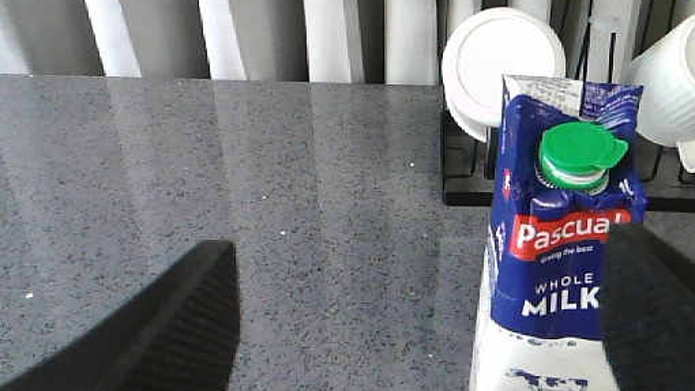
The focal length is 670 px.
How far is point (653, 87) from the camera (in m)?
0.486
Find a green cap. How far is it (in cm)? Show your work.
Position in the image: (577, 151)
Endpoints: (556, 184), (598, 124)
Span in the image = √((598 − 556)² + (184 − 124)²) = 73 px
Physical span ≈ 3.2 cm
Depth = focal length × physical span ÷ span in the image = 670 × 3.2 ÷ 73 = 29.4 cm
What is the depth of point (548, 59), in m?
0.461
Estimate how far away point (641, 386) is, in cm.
9.6
